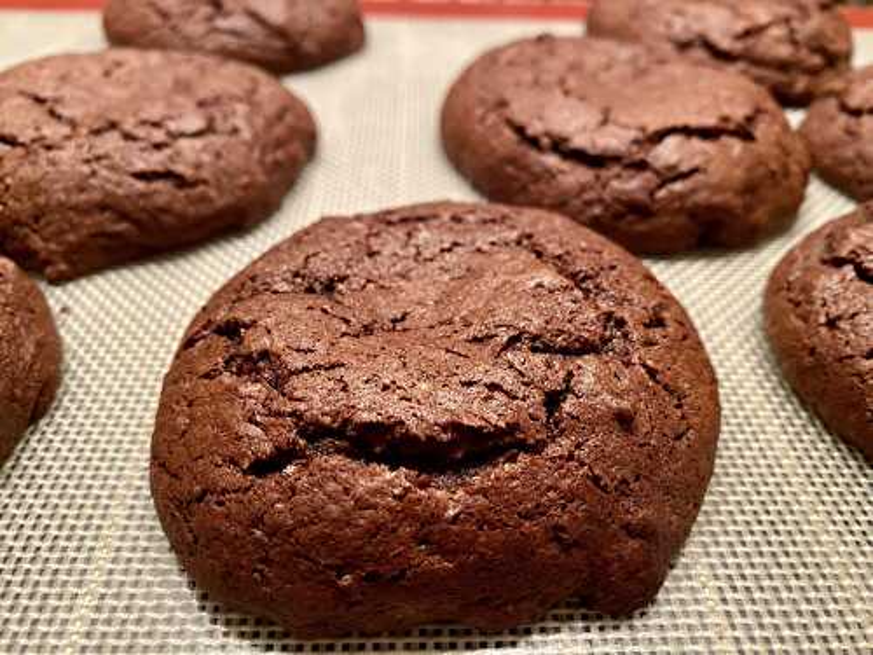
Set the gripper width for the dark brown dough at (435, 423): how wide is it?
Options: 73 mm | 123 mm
73 mm

